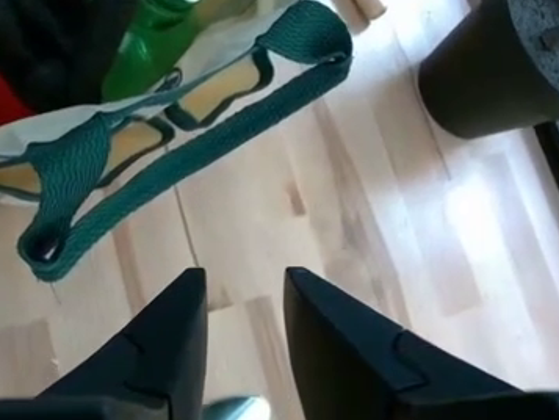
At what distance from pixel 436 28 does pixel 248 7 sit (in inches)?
12.12

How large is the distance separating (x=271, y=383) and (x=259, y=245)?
0.272 feet

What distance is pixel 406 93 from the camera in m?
0.430

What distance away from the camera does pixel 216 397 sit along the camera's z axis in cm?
28.5

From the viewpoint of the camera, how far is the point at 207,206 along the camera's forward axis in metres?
0.313

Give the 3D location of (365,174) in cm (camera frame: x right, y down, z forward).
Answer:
(6.1, -2.6, 38.4)

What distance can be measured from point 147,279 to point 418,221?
0.213m

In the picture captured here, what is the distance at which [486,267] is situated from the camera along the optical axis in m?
0.419

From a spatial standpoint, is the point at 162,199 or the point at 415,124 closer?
the point at 162,199

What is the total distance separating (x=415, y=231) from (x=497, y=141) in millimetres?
137

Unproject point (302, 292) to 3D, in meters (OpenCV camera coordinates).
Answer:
(0.004, 0.015, 0.095)

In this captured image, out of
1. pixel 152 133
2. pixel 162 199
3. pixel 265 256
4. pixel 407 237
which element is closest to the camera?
pixel 152 133

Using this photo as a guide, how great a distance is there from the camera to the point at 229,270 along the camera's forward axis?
309 millimetres

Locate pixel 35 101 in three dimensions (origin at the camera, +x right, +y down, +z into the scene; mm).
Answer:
(-93, -42, 183)

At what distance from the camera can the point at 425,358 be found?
0.072m

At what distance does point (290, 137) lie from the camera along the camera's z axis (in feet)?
1.177

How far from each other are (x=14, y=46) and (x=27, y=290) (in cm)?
13.0

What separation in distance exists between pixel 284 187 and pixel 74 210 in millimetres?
213

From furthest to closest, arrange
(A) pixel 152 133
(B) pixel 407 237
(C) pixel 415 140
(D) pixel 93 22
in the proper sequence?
(C) pixel 415 140 > (B) pixel 407 237 > (A) pixel 152 133 > (D) pixel 93 22

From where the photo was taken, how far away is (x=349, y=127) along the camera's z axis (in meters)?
0.389

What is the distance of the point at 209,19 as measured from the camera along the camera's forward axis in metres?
0.219

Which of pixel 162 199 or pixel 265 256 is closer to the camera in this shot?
pixel 162 199

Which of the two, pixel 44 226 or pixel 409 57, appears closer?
pixel 44 226
